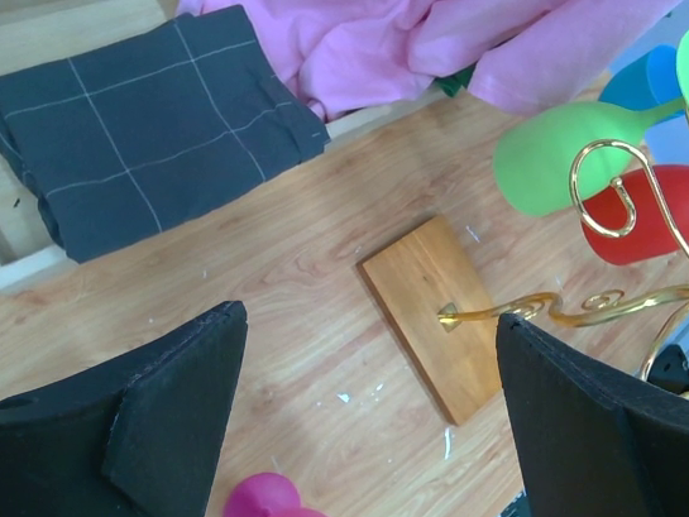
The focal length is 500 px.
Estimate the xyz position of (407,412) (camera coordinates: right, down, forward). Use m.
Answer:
(0.070, 0.171, 0.546)

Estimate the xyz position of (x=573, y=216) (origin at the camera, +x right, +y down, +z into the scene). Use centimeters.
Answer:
(32.2, -5.9, 67.6)

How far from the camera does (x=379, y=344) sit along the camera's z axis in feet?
1.79

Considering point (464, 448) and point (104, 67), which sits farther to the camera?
point (464, 448)

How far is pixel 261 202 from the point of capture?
0.52 meters

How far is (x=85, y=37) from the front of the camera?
474mm

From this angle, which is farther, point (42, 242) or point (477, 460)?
point (477, 460)

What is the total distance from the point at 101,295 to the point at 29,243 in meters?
0.07

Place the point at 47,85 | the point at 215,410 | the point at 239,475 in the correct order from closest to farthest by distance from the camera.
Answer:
the point at 215,410 < the point at 47,85 < the point at 239,475

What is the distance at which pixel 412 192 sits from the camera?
588 millimetres

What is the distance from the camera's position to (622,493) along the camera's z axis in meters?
0.07

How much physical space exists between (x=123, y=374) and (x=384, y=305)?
457 mm

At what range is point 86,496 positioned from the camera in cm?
7.1

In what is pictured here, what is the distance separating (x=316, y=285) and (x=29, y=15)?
363mm

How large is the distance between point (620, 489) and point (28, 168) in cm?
45.8

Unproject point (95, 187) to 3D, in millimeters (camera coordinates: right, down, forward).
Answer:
(-201, -57, 406)

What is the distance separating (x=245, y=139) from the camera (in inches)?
17.81

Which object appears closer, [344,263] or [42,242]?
[42,242]

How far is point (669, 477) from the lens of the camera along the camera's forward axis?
60 millimetres

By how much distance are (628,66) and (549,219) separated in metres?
0.21

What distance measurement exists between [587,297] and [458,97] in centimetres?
32.5

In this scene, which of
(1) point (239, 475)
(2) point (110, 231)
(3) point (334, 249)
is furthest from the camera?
(3) point (334, 249)

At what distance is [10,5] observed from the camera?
435mm
